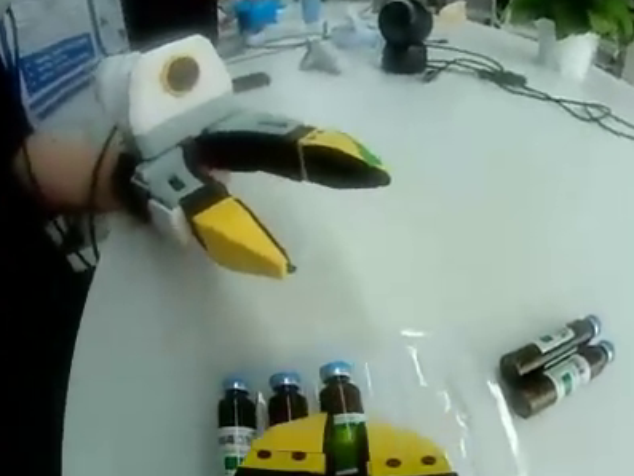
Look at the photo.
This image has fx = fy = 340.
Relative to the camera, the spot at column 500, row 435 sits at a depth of 5 in.
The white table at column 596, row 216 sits 9 in from the camera.
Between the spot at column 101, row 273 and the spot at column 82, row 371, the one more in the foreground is the spot at column 82, row 371.
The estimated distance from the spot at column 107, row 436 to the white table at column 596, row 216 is 16 in.
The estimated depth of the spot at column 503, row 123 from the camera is 14 in.
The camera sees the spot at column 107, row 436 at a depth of 6 in.
